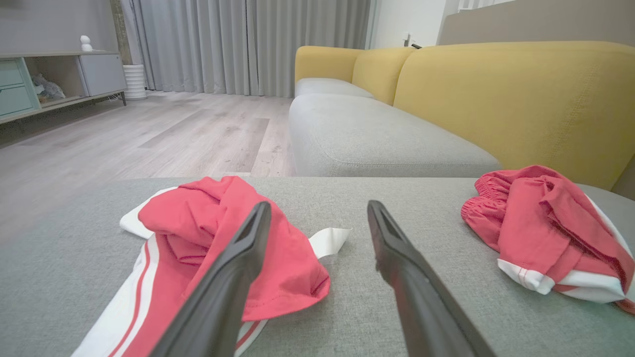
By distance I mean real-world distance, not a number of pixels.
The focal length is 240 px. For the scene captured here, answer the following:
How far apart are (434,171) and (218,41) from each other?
11.267 ft

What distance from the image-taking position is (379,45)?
8.815 ft

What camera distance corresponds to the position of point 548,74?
0.614 m

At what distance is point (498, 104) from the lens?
2.512 feet

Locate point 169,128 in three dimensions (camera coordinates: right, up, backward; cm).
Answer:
(-111.8, 46.3, -180.5)

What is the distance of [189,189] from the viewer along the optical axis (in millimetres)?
235

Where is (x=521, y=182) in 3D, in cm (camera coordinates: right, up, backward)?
(25.6, 1.0, -29.8)

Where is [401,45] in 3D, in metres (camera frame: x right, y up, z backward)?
(0.752, 1.311, -2.163)

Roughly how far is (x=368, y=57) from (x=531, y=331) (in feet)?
7.605

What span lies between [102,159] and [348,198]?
4.979ft

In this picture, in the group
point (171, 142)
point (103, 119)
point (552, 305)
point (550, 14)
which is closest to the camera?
point (552, 305)

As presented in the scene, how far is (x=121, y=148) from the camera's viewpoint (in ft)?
4.626

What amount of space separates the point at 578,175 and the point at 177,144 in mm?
1866

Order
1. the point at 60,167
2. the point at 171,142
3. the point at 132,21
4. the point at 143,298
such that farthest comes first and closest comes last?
the point at 132,21, the point at 171,142, the point at 60,167, the point at 143,298

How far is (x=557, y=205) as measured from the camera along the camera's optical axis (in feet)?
0.797

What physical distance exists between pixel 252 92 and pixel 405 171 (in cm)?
327.9

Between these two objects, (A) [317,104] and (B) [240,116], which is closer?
(A) [317,104]

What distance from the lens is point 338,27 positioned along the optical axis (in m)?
3.122

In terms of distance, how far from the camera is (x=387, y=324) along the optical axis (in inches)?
7.24

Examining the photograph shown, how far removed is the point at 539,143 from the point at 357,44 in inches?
125.29

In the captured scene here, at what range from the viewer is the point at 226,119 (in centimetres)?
213.4

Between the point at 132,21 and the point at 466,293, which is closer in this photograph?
the point at 466,293
